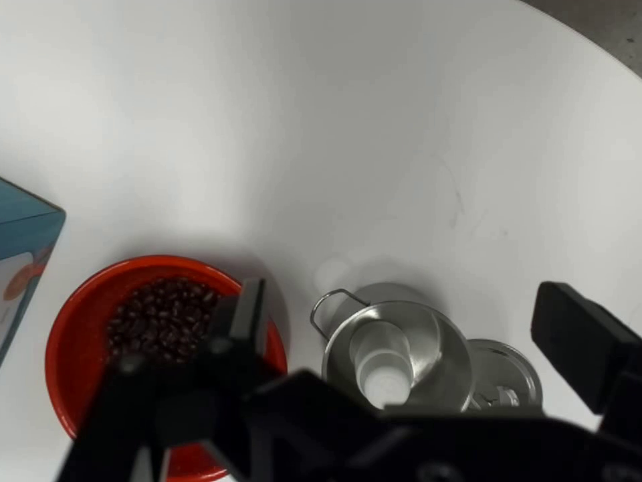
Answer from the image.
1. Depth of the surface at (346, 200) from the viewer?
The z-distance from the camera to the surface at (346, 200) is 36.4 cm.
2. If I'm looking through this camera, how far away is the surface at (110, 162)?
From the lens, the surface at (110, 162) is about 36.2 cm away.
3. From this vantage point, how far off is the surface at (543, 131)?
The distance from the camera to the surface at (543, 131) is 35.5 cm.
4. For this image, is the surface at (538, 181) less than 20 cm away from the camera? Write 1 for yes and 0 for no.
0
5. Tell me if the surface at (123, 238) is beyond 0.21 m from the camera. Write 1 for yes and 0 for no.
1
